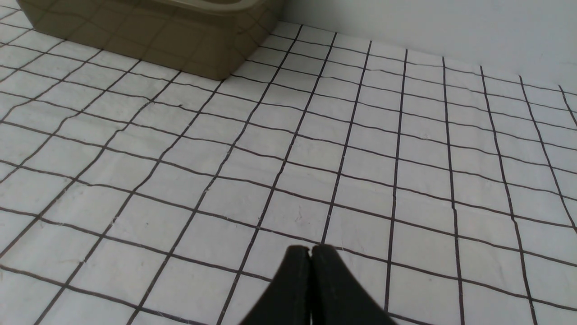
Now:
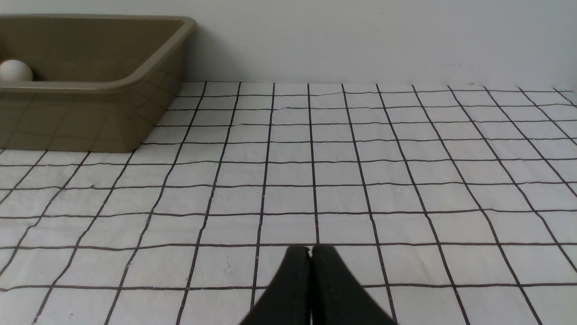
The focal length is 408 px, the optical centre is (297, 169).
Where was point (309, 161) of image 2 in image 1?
[395, 132]
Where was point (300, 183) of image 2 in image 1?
[383, 151]
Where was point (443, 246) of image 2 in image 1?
[526, 255]
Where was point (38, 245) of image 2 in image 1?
[124, 150]
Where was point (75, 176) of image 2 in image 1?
[165, 92]
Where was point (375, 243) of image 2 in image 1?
[453, 233]
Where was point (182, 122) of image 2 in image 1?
[273, 62]
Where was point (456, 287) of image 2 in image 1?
[532, 300]
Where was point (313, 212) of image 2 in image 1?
[392, 185]
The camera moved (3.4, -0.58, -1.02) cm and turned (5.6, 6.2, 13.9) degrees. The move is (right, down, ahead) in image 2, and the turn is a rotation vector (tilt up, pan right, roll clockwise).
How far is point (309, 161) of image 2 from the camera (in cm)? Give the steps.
In image 1: (395, 132)
Lens distortion: small
With the camera's turn undone = (395, 132) rotated by (-5.6, -6.2, -13.9) degrees = (343, 155)
Shift in x = 343 - 309 = 34 px
Pixels from centre = 343 - 297 = 46 px
Depth = (focal length × move right - pixels from centre × move ahead) / shift = (408 × 3.4 - 46 × (-1.02)) / 34 = (1387.2 - (-46.92)) / 34 = 1434.12 / 34 = 42.2 cm
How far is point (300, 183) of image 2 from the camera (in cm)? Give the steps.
In image 1: (383, 151)
Lens distortion: small
With the camera's turn undone = (383, 151) rotated by (-5.6, -6.2, -13.9) degrees = (336, 176)
Shift in x = 336 - 300 = 36 px
Pixels from centre = 336 - 297 = 39 px
Depth = (focal length × move right - pixels from centre × move ahead) / shift = (408 × 3.4 - 39 × (-1.02)) / 36 = (1387.2 - (-39.78)) / 36 = 1426.98 / 36 = 39.6 cm
